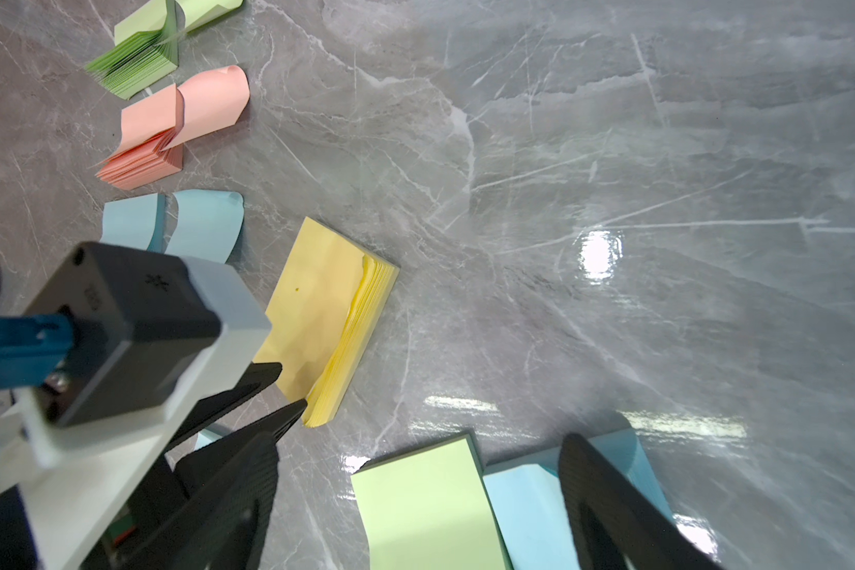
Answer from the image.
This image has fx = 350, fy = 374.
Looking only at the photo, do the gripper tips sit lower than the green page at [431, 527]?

no

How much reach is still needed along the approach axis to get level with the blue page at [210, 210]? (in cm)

20.5cm

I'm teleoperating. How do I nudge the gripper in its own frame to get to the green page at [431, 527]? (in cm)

right 0.6cm, down 12.1cm and forward 4.5cm

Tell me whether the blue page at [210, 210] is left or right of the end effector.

left

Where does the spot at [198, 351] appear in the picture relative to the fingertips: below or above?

above

